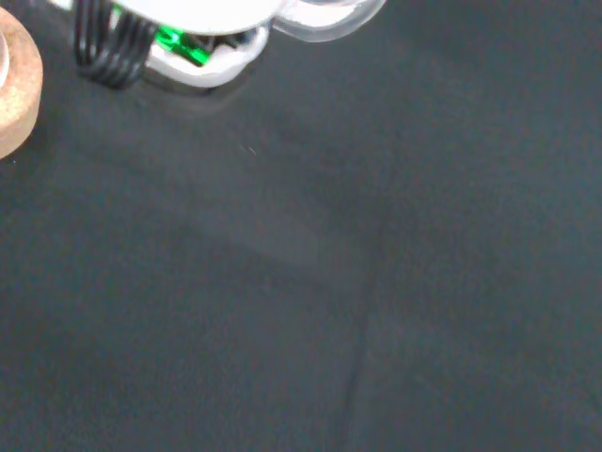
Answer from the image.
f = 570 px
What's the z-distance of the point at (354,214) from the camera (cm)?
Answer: 36.3
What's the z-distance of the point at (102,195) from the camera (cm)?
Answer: 29.1
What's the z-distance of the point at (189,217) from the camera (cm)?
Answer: 30.9
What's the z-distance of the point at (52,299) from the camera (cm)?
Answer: 26.3
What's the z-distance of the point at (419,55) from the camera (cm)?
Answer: 44.7
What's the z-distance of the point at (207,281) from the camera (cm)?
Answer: 30.1
